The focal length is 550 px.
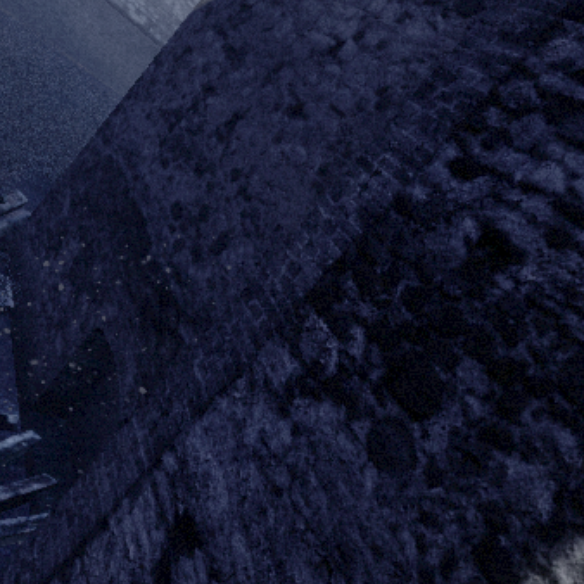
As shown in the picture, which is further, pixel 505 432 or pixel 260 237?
pixel 260 237

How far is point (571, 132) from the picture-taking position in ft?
7.00

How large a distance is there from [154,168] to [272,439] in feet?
15.3

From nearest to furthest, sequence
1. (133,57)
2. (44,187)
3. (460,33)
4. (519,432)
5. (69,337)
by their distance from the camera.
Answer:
(519,432)
(460,33)
(69,337)
(44,187)
(133,57)

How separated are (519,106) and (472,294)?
3.08ft

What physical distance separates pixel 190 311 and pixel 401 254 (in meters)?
2.81

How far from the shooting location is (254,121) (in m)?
5.44

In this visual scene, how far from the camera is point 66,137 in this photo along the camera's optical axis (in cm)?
1400

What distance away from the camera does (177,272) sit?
5372 mm

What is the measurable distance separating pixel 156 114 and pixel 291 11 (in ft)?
7.24

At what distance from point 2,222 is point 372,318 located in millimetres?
7674

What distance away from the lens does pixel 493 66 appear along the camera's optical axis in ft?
8.55

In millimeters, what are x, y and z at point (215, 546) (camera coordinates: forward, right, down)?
(2583, -324, 1154)

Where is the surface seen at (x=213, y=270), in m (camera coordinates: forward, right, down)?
(4.97, -0.63, -0.18)

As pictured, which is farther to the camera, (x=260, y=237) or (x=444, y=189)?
(x=260, y=237)

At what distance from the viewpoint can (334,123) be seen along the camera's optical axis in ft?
15.0

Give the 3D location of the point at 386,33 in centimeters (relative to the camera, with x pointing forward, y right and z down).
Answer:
(454, 81, -214)

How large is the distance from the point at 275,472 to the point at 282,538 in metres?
0.28

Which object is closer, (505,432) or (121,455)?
(505,432)

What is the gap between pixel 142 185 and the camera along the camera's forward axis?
659 centimetres

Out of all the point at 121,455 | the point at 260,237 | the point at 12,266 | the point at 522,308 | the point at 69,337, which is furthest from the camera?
the point at 12,266

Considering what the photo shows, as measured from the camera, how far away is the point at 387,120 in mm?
4118

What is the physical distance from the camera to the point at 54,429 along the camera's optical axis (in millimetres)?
6373
